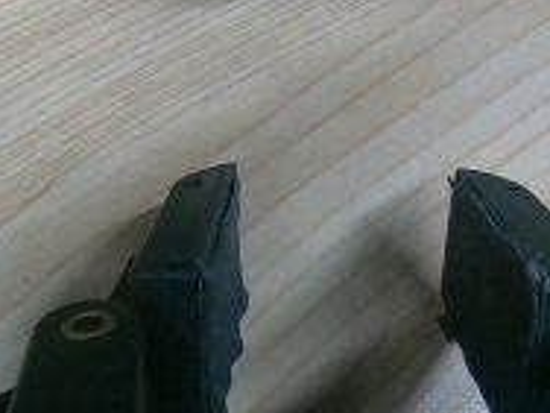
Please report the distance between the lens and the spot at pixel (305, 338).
0.108 meters
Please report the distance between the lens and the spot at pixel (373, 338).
0.109 meters
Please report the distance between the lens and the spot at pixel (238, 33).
0.132 meters
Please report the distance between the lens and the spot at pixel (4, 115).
0.122 meters
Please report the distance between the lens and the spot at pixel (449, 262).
0.096 meters
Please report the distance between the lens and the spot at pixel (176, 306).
0.070 meters
